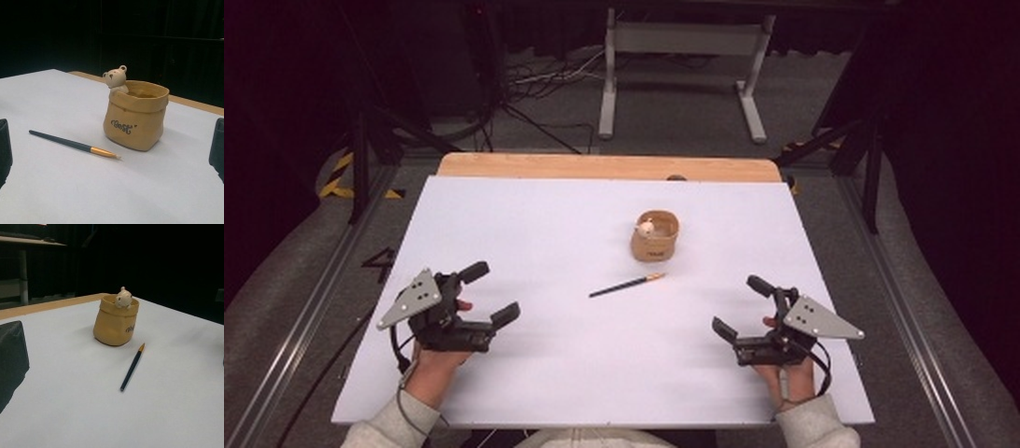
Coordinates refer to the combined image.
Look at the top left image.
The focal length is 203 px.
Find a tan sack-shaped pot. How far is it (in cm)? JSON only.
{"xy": [134, 115], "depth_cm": 25.2}
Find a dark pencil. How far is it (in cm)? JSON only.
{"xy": [74, 144], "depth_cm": 27.9}
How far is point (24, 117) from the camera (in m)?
0.369
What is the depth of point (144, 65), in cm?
168.3
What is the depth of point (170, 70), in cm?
170.0
